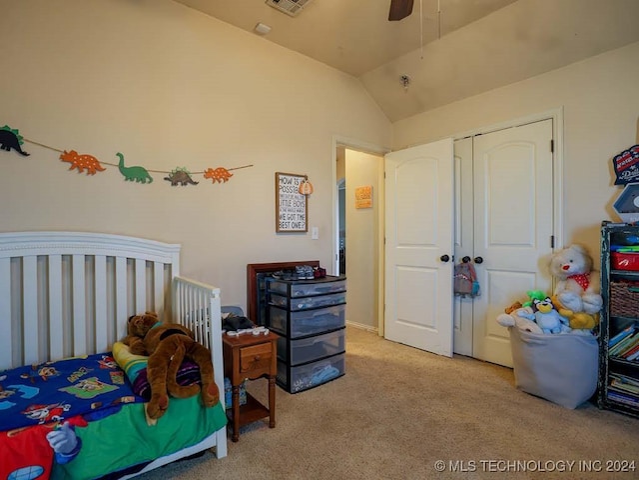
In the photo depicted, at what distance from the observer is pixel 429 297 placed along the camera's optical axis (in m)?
3.16

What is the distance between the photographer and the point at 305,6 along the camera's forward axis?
2346mm

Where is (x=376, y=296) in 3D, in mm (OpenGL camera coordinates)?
(667, -655, -3838)

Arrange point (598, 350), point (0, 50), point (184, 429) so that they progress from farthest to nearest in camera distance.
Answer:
point (598, 350)
point (0, 50)
point (184, 429)

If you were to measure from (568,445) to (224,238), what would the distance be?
246 cm

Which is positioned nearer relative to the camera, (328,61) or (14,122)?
(14,122)

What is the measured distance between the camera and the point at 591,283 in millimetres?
2326

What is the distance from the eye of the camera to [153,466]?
1461 millimetres

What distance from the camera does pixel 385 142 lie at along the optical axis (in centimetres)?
369

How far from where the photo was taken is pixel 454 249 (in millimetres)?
3152

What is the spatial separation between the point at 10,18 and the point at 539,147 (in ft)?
11.6

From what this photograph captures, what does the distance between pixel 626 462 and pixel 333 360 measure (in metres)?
1.70

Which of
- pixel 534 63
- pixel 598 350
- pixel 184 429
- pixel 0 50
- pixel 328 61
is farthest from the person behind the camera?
pixel 328 61

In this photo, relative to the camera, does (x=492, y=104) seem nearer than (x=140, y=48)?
No

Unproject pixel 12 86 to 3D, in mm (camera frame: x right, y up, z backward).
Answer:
(-1663, 830, -1789)

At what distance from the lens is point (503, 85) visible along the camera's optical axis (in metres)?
2.83

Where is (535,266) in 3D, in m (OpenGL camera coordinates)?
(1.73, -0.21, -2.64)

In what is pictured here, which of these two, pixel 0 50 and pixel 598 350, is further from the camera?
pixel 598 350

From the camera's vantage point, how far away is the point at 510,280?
2.79m

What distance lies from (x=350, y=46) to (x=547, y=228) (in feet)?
7.21

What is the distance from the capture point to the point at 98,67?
79.8 inches

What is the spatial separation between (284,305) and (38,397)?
1.41 m

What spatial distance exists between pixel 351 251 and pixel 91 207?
9.17 ft
